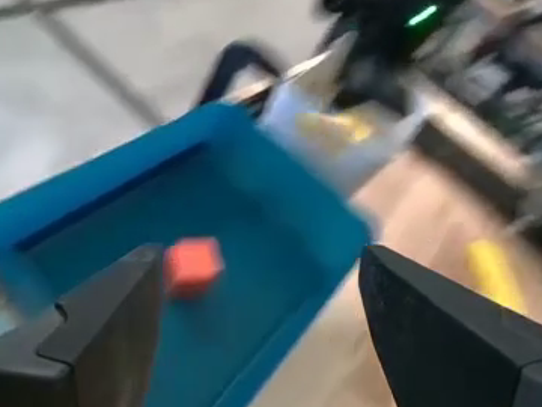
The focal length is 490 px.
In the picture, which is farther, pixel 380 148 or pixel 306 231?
pixel 380 148

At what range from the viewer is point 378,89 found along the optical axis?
48.0cm

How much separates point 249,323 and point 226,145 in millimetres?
171

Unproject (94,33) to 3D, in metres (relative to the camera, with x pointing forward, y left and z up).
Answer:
(1.902, 0.721, 0.691)

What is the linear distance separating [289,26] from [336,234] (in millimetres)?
2503

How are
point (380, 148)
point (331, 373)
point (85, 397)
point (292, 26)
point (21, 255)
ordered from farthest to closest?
point (292, 26)
point (380, 148)
point (331, 373)
point (21, 255)
point (85, 397)

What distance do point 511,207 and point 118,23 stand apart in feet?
6.057

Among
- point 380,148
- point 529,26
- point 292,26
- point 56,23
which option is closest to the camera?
point 380,148

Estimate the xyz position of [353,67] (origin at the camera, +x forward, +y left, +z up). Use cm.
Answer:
(48.3, -8.0, 13.4)

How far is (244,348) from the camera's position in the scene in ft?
1.200

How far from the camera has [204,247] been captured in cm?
36.7

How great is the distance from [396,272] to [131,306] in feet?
0.157

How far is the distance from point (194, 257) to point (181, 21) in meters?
2.134

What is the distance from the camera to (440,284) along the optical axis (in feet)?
0.286

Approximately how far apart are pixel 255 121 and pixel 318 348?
20.1 centimetres

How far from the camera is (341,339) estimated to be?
0.415 metres

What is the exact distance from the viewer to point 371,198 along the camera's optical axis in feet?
1.836

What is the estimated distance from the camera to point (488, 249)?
22.55 inches

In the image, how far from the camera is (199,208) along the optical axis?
1.416 feet

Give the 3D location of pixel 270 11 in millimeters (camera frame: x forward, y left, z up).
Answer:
(2744, 7, 1094)

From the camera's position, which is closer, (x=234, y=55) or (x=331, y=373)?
(x=331, y=373)

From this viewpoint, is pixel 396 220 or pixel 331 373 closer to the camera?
pixel 331 373

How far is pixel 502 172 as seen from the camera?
711 mm
